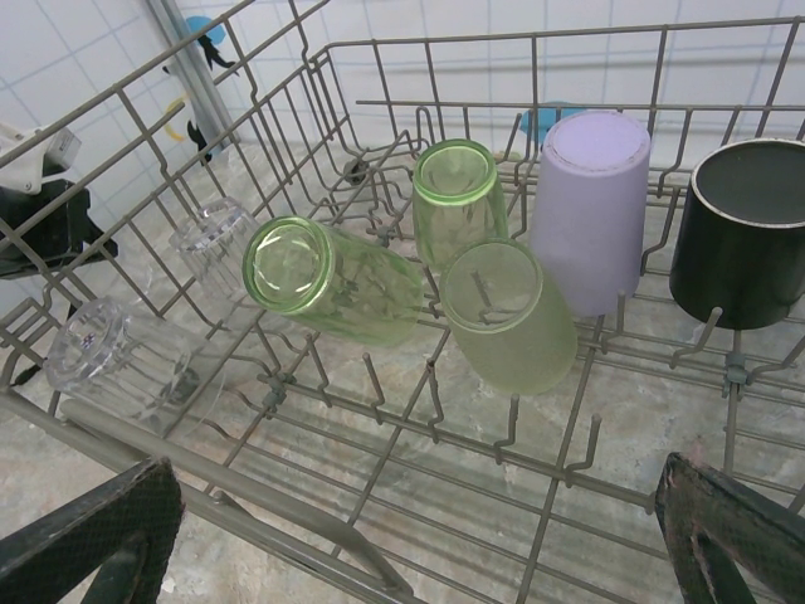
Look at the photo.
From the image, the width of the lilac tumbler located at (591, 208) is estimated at 7cm.
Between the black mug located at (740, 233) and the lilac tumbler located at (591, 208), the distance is 8cm.
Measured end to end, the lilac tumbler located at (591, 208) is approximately 15cm.
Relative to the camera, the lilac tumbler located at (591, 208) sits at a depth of 30cm.
